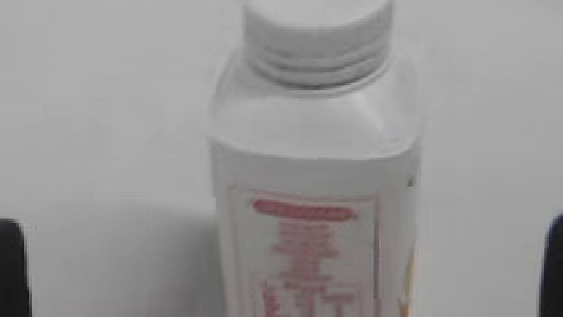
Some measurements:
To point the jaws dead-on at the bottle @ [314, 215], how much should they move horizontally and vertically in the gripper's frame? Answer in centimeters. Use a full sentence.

It's 0.7 cm to the right and 2.1 cm down in the gripper's frame.

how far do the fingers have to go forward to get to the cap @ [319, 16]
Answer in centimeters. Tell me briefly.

I'd say 5.7 cm.

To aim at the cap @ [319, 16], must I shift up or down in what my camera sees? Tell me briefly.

Needs to go up.

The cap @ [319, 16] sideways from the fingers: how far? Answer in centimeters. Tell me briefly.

Best guess: 0.8 cm to the right.

